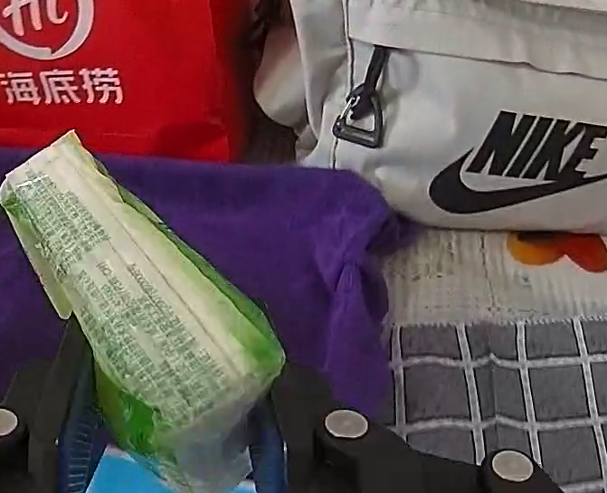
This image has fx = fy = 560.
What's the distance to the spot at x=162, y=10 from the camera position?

The spot at x=162, y=10 is at a depth of 29.7 centimeters.

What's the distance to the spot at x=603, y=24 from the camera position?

The spot at x=603, y=24 is at a depth of 29.0 centimeters.

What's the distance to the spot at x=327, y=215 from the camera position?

The spot at x=327, y=215 is at a depth of 34.9 centimeters.

